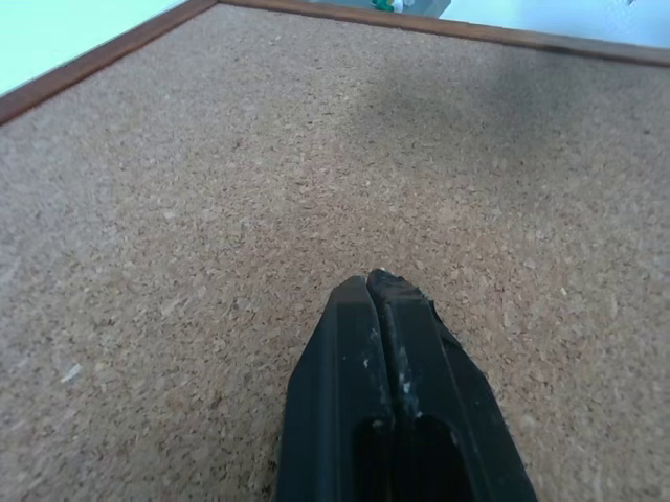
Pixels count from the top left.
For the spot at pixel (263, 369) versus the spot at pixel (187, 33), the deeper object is the spot at pixel (187, 33).
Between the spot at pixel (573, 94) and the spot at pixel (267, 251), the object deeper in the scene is the spot at pixel (573, 94).
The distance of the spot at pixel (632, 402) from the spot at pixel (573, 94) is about 14.1 cm.
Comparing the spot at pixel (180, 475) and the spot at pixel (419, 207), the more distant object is the spot at pixel (419, 207).
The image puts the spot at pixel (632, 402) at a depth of 8.9 cm.
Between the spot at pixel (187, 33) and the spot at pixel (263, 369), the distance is 21.1 cm.
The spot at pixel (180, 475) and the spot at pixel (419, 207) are 9.6 cm apart.
